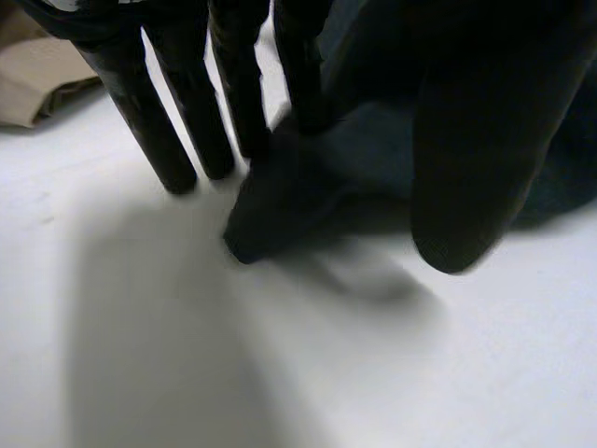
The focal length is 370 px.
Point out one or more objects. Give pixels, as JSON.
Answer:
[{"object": "garment", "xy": [373, 154]}]

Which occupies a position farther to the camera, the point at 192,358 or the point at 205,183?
the point at 205,183

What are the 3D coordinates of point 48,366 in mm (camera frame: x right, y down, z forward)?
(-76, 42, 109)

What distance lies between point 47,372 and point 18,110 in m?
0.191

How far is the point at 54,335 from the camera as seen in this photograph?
11.7 cm

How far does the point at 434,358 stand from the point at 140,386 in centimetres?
9.7

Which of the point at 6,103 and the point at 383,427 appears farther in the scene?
the point at 6,103

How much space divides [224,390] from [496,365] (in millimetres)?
95

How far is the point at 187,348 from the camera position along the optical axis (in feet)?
0.389

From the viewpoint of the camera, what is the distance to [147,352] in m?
0.116

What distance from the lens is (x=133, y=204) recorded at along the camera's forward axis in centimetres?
16.5

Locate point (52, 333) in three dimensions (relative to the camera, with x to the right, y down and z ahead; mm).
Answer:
(-80, 35, 118)

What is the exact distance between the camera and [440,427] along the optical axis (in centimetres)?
11.2

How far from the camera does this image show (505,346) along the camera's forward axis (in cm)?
13.6

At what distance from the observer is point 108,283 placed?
0.436 ft

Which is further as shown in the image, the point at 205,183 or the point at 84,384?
the point at 205,183

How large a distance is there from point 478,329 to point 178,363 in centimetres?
10.9

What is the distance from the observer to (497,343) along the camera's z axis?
13.6cm
